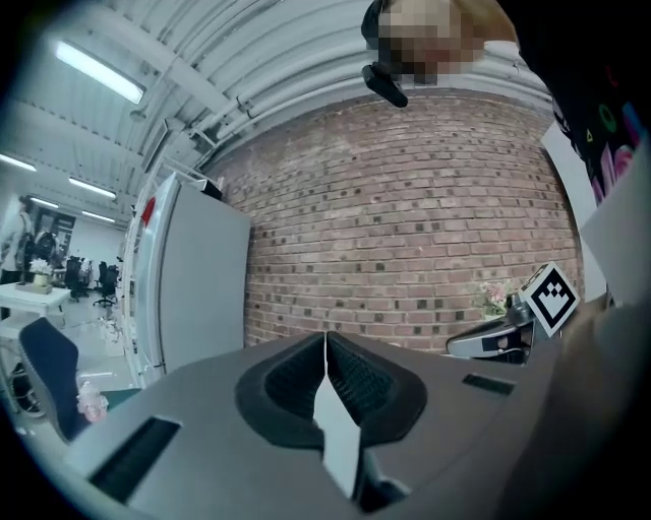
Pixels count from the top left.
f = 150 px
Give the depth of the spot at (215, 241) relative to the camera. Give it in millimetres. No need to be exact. 746 mm.
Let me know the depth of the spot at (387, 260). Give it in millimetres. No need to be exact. 711 mm.
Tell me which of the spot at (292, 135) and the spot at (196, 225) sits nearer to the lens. The spot at (196, 225).
